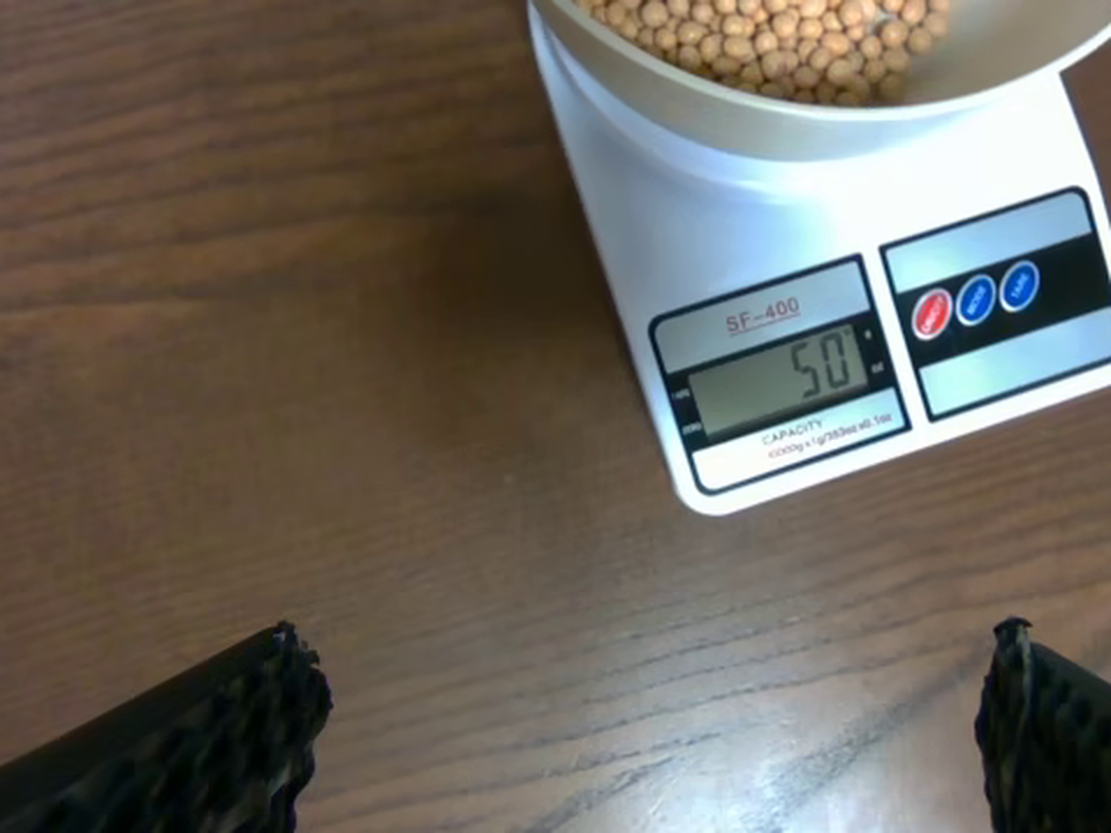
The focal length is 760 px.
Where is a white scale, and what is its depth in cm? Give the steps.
Pixel: (871, 299)
Opposite edges: (608, 267), (1072, 117)
Apparent size = √((1072 − 608)² + (267 − 117)²) = 488 px
True size ≈ 15.0 cm
Depth = focal length × true size / apparent size = 760 × 15.0 / 488 = 23.4 cm
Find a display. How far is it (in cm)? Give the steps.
Pixel: (804, 371)
Opposite edges: (697, 408), (859, 354)
Apparent size = √((859 − 697)² + (408 − 354)²) = 171 px
True size ≈ 5.1 cm
Depth = focal length × true size / apparent size = 760 × 5.1 / 171 = 22.7 cm
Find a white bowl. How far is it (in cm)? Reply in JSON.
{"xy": [769, 135], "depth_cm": 16.0}
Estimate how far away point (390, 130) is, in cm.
24.2
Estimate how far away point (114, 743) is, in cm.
6.7
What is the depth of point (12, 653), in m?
0.225
